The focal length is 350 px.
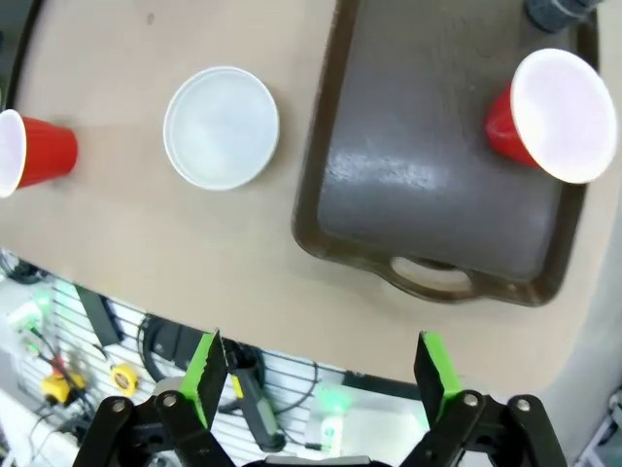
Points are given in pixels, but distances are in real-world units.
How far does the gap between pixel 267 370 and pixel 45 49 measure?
24.81 inches

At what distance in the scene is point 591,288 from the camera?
12.73 inches

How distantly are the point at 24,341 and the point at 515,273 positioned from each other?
0.89 m

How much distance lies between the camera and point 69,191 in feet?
1.28

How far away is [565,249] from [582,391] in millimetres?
1630

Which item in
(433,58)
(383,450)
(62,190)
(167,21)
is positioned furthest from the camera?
(383,450)

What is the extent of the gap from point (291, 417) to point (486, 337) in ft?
1.26

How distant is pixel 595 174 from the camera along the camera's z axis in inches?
7.78

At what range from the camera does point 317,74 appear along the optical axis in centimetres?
32.1

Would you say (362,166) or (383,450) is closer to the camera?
(362,166)

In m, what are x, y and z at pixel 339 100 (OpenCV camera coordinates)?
(0.027, -0.135, 0.321)

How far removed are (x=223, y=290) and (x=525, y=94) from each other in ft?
1.12

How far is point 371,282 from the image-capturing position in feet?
1.16

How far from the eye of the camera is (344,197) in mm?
340

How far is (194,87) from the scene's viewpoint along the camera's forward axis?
11.98 inches

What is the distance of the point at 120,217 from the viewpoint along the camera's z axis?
1.257 ft

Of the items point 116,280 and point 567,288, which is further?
point 116,280

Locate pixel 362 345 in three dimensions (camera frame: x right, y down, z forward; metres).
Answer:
(0.055, 0.114, 0.370)

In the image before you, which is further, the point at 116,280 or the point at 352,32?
the point at 116,280

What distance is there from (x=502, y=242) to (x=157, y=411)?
342 millimetres

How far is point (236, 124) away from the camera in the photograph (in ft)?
1.12

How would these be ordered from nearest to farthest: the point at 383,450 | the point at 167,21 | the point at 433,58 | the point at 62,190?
the point at 433,58, the point at 167,21, the point at 62,190, the point at 383,450

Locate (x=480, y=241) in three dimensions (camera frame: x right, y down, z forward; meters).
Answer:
(0.171, 0.001, 0.329)
